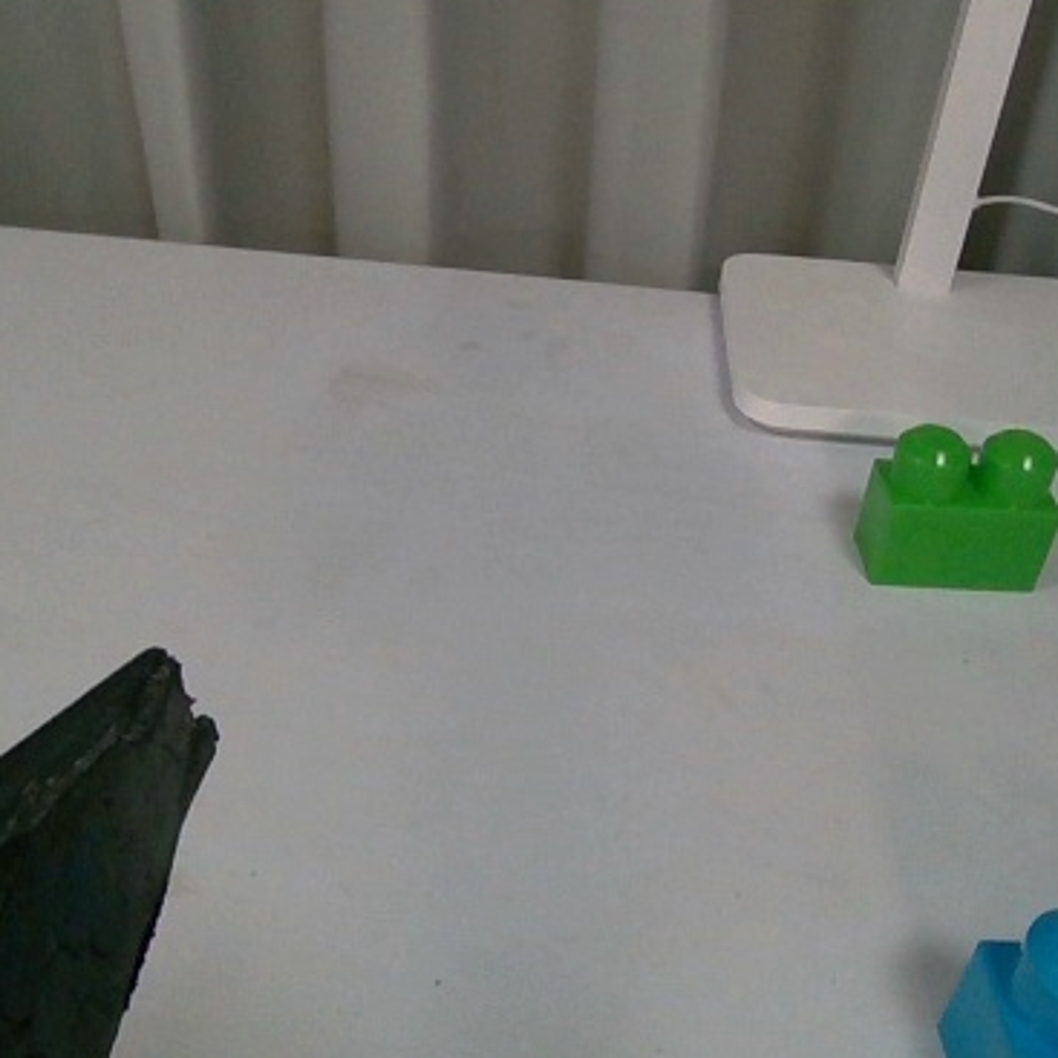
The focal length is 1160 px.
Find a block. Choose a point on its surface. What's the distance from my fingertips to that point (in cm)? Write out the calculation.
Where the fingertips would meet: pixel (663, 689), depth ≈ 10.2 cm
Block: pixel (947, 520), depth ≈ 43.5 cm
Forward = object depth - fingertip depth = 43.5 - 10.2 = 33.3 cm
Right of the fingertips ≈ 14.1 cm
Down from the fingertips ≈ -0.3 cm
Distance = sqrt(forward^2 + right^2 + down^2) = sqrt(33.3^2 + 14.1^2 + (-0.3)^2) = 36.2 cm
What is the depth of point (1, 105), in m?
0.71
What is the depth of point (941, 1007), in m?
0.31
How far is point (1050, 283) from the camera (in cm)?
66.9
